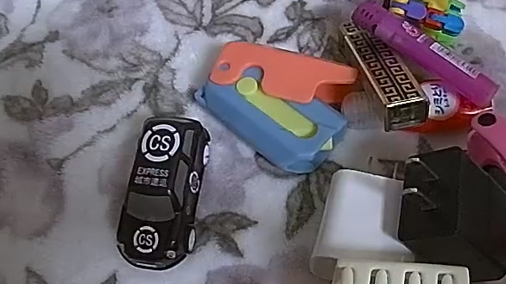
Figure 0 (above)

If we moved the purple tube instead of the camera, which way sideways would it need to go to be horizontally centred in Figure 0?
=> left
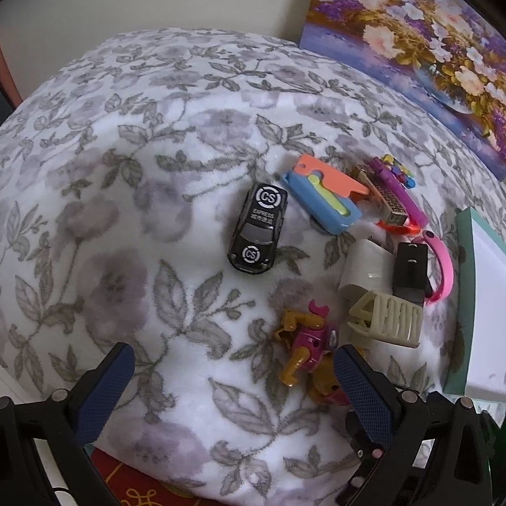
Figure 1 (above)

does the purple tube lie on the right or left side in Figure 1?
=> right
